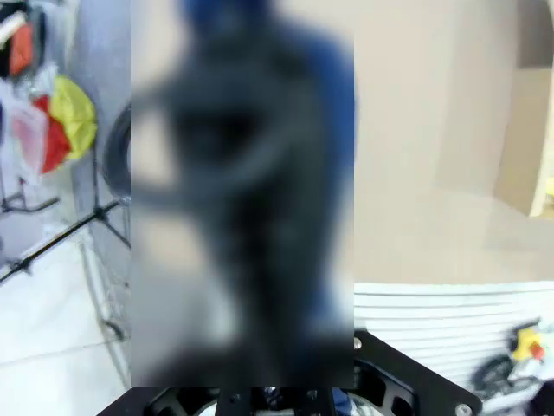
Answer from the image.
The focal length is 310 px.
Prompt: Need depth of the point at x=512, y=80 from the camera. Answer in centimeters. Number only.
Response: 30.4

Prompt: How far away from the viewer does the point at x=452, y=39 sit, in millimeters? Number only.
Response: 299

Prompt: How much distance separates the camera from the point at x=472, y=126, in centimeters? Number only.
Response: 33.4

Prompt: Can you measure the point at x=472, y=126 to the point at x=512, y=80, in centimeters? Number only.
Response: 9.5

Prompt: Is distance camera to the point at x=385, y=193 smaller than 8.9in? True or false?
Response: false

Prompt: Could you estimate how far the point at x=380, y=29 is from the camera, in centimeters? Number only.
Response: 30.3

